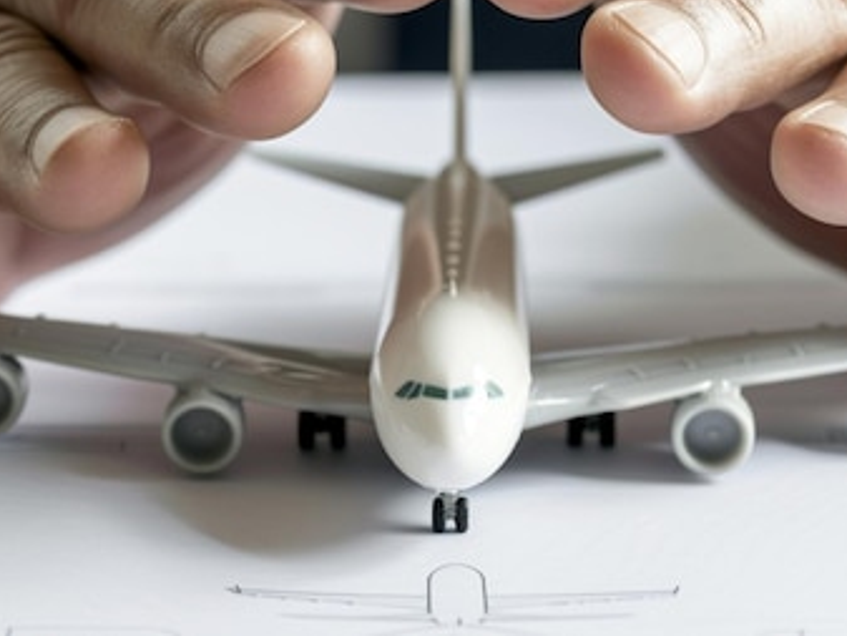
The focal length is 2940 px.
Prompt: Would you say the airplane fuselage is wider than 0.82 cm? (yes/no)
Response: Yes.

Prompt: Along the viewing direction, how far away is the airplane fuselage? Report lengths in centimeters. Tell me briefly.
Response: I'd estimate 40.0 cm.

